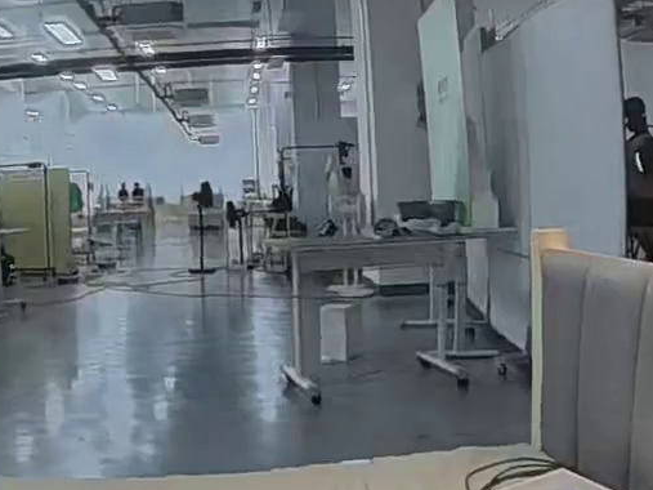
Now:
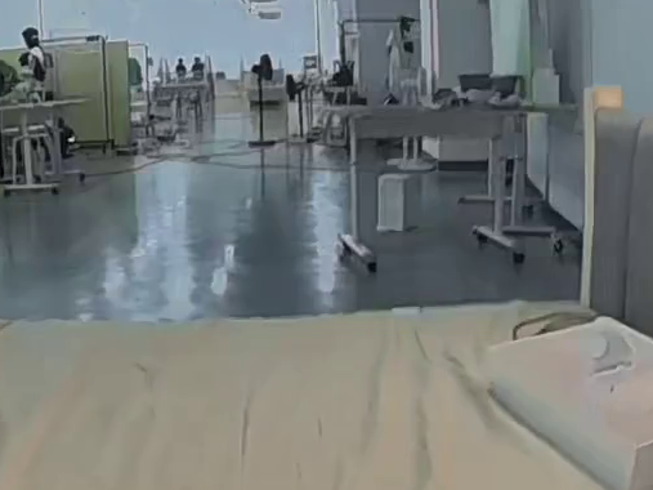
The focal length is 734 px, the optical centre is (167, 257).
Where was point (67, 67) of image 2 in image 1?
[9, 194]
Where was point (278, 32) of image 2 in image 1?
[217, 157]
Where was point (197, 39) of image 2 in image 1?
[138, 163]
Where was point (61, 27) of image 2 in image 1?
[3, 153]
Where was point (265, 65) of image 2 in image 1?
[205, 191]
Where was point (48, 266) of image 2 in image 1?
out of view
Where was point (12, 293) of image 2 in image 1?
out of view
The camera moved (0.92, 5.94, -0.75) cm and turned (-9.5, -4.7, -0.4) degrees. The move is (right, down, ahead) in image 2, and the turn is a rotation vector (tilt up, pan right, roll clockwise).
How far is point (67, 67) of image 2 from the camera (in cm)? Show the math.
Match in image 1: (9, 194)
Lens distortion: small
With the camera's turn undone = (9, 194) rotated by (9.5, 4.7, 0.4) degrees = (68, 69)
Disparity in y = 69 - 67 = 2 px, too small to triangulate
Depth by eye ~ 703.8 cm
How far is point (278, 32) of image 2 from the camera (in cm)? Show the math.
Match in image 1: (217, 157)
Lens distortion: too large to triangulate
Depth by eye ~ 703.8 cm
